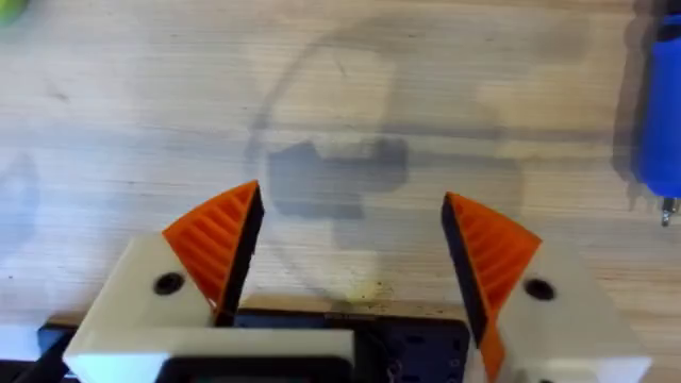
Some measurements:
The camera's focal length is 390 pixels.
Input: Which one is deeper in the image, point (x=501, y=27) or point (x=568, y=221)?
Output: point (x=568, y=221)
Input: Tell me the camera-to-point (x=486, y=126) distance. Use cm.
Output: about 28 centimetres
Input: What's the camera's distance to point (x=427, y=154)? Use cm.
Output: about 29 centimetres
